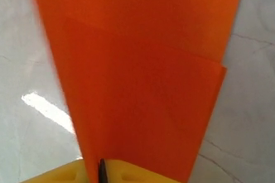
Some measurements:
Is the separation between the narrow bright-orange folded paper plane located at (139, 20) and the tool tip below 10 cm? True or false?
true
